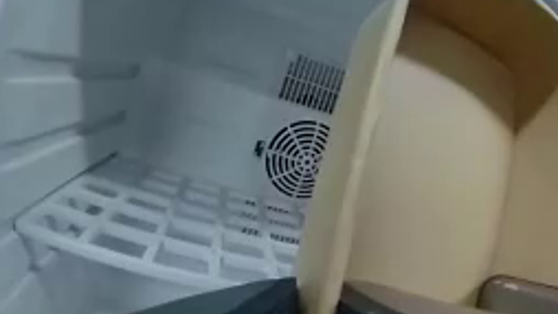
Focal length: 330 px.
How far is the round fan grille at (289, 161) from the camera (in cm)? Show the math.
Actual size ≈ 7.6 cm
Opposite edges: (281, 191), (302, 119)
Size in pixels = √((302 - 281)² + (191 - 119)²) = 75 px
Depth = focal length · actual size / size in pixels = 330 · 7.6 / 75 = 33.4 cm
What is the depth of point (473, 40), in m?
0.15
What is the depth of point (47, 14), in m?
0.12
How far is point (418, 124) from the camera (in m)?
0.14
